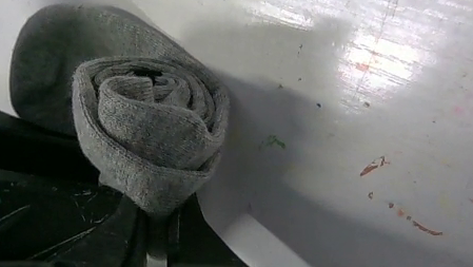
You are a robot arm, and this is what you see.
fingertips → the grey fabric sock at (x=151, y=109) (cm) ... 5
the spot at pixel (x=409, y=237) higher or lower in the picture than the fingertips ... lower
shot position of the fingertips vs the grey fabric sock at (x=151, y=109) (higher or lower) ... lower
